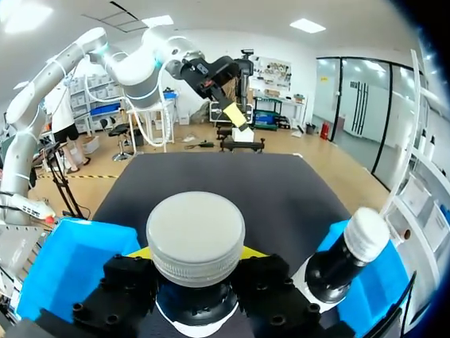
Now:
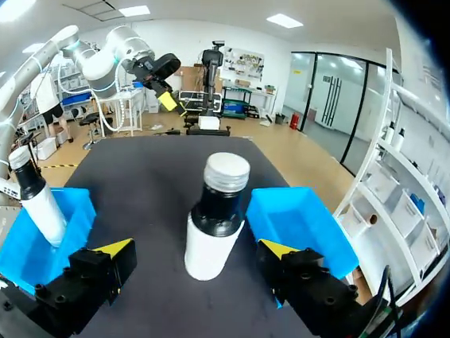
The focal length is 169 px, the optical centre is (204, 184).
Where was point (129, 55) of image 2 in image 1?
[176, 56]
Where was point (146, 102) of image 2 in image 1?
[177, 113]
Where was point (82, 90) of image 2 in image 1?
[113, 99]
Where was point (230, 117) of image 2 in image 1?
[262, 128]
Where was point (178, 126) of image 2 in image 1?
[211, 138]
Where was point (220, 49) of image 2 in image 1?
[249, 58]
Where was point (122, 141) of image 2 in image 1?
[164, 158]
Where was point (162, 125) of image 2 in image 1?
[194, 137]
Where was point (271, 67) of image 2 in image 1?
[298, 75]
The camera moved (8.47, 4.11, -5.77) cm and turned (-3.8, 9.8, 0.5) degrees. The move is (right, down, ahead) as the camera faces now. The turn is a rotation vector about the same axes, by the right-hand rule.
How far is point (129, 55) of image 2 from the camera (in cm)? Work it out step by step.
In image 1: (176, 56)
Lens distortion: too large to triangulate
Depth by eye ≈ 31.5 cm
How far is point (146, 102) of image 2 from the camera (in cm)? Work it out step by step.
In image 1: (177, 113)
Lens distortion: too large to triangulate
Depth by eye ≈ 346.6 cm
